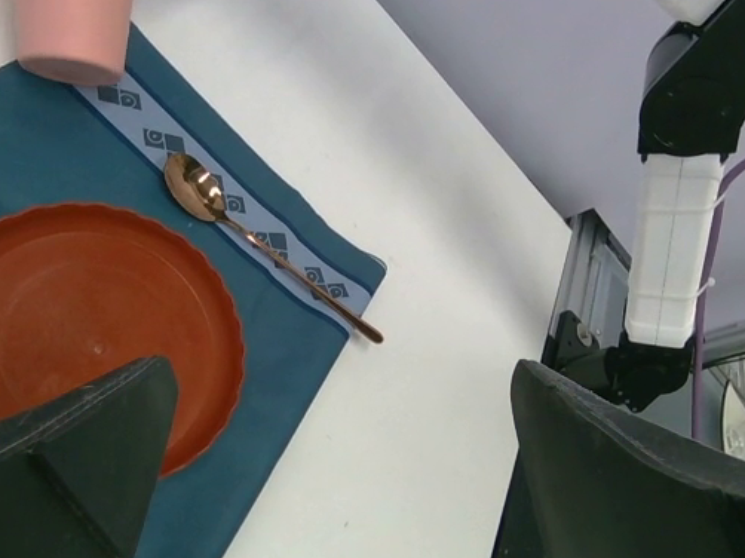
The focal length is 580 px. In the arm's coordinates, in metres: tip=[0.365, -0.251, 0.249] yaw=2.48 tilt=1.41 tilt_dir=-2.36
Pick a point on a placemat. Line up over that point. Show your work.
Placemat: pixel (17, 141)
Where the gripper would land: (89, 488)
Offset right in the image ≈ -0.088 m
Offset up in the image ≈ 0.200 m
Image right, in the arm's axes = (cos(yaw), sin(yaw)) = (cos(2.48), sin(2.48)) = (-0.789, 0.614)
Image up, in the arm's axes = (-sin(yaw), cos(yaw)) = (-0.614, -0.789)
Move = offset right × image right + offset up × image up = -0.088 × (-0.789, 0.614) + 0.200 × (-0.614, -0.789) = (-0.053, -0.212) m
New position = tip + move = (0.365, -0.251) + (-0.053, -0.212) = (0.312, -0.463) m
Distance to move = √((-0.053)² + (-0.212)²) = 0.219 m
Lined up already (within 0.02 m)? 0.219 ≥ 0.02, so no
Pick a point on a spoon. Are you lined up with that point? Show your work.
Spoon: pixel (195, 187)
Where the gripper would land: (89, 488)
Offset right in the image ≈ 0.023 m
Offset up in the image ≈ 0.207 m
Image right, in the arm's axes = (cos(yaw), sin(yaw)) = (cos(2.48), sin(2.48)) = (-0.789, 0.614)
Image up, in the arm's axes = (-sin(yaw), cos(yaw)) = (-0.614, -0.789)
Move = offset right × image right + offset up × image up = 0.023 × (-0.789, 0.614) + 0.207 × (-0.614, -0.789) = (-0.145, -0.149) m
New position = tip + move = (0.365, -0.251) + (-0.145, -0.149) = (0.220, -0.400) m
Distance to move = √((-0.145)² + (-0.149)²) = 0.208 m
Lined up (within 0.02 m)? 0.208 ≥ 0.02, so no
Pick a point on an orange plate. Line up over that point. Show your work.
Orange plate: pixel (66, 291)
Where the gripper would land: (89, 488)
Offset right in the image ≈ -0.038 m
Offset up in the image ≈ 0.110 m
Image right, in the arm's axes = (cos(yaw), sin(yaw)) = (cos(2.48), sin(2.48)) = (-0.789, 0.614)
Image up, in the arm's axes = (-sin(yaw), cos(yaw)) = (-0.614, -0.789)
Move = offset right × image right + offset up × image up = -0.038 × (-0.789, 0.614) + 0.110 × (-0.614, -0.789) = (-0.038, -0.110) m
New position = tip + move = (0.365, -0.251) + (-0.038, -0.110) = (0.327, -0.361) m
Distance to move = √((-0.038)² + (-0.110)²) = 0.116 m
Lined up already (within 0.02 m)? 0.116 ≥ 0.02, so no
